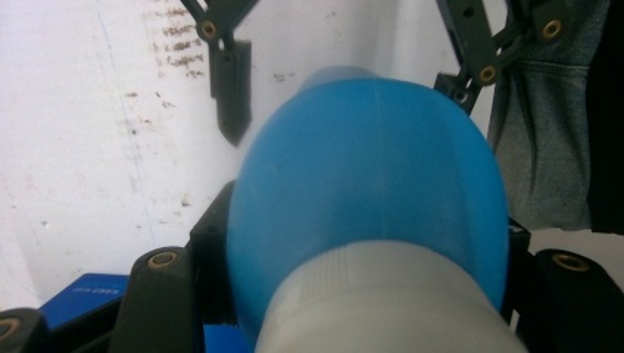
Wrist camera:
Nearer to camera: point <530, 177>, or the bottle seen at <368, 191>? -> the bottle seen at <368, 191>
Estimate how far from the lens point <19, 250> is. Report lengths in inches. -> 13in
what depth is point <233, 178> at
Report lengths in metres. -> 0.28m
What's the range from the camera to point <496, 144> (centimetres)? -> 36cm
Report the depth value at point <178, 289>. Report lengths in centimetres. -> 6cm
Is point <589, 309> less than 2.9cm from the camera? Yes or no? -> no
